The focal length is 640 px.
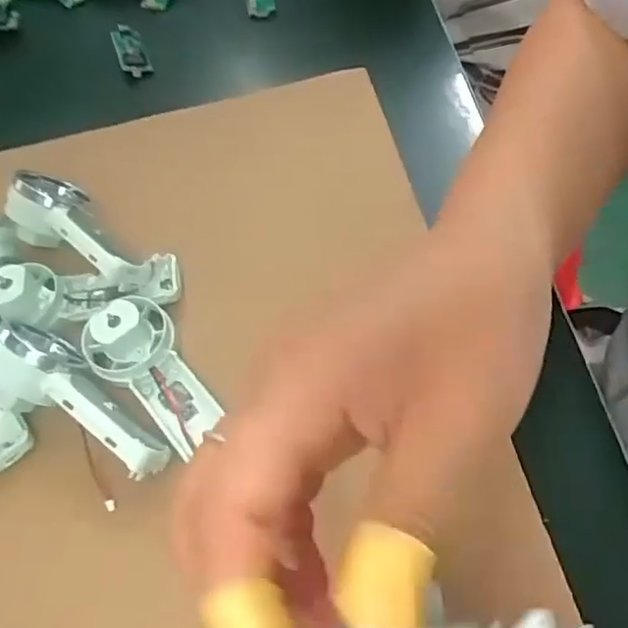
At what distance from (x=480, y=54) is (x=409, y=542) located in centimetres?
60.7

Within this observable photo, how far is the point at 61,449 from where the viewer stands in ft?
0.932

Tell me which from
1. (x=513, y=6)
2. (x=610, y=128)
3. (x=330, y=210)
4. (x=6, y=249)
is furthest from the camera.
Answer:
(x=513, y=6)

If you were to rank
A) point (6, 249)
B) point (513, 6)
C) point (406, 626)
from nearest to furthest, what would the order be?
point (406, 626) < point (6, 249) < point (513, 6)

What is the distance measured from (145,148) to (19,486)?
205 mm

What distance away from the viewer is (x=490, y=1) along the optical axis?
0.600 metres

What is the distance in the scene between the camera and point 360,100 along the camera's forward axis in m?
0.371

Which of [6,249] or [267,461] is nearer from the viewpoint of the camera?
[267,461]

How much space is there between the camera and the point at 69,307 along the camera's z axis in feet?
1.011

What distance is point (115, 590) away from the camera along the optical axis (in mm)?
261

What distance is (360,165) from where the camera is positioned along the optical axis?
364 mm

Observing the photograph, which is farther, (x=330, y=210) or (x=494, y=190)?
(x=330, y=210)

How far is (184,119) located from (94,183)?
0.217 ft

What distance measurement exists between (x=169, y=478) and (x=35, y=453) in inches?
2.51

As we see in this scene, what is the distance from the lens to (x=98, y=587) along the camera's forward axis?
0.860 ft

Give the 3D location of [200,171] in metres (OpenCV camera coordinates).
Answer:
(-0.067, -0.085, 0.379)

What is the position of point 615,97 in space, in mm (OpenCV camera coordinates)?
(127, -91, 264)

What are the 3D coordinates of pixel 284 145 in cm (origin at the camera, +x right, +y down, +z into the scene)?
(-1.7, -9.9, 37.2)

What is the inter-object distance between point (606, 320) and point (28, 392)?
0.355 meters

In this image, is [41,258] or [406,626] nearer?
[406,626]

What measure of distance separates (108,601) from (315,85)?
0.955 ft

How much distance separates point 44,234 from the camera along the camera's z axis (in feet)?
1.037

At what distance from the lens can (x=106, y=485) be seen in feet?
0.873
